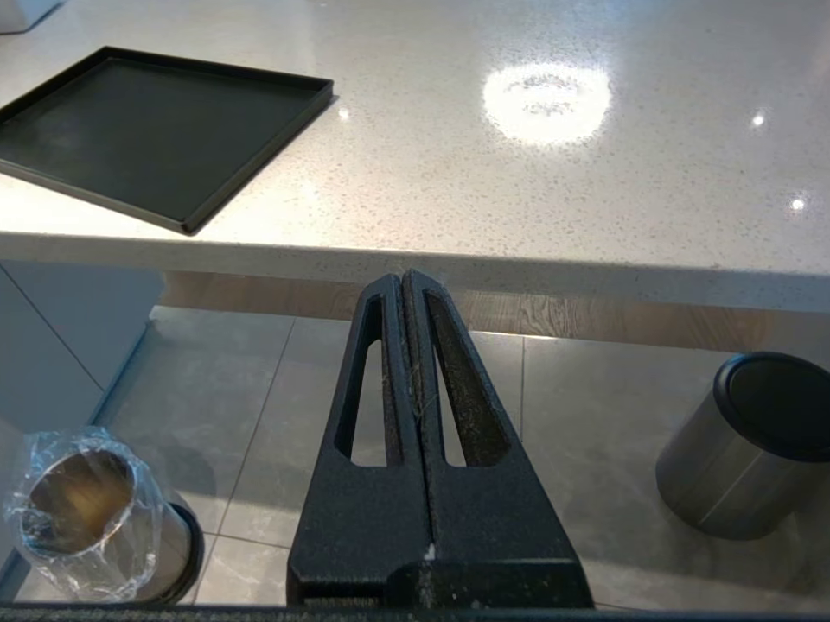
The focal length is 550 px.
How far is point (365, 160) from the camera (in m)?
0.475
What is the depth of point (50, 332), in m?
1.040
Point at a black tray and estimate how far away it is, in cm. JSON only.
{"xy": [145, 132], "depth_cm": 54.8}
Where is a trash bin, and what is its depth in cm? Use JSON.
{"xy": [775, 426], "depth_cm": 79.9}
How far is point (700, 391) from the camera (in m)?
1.147
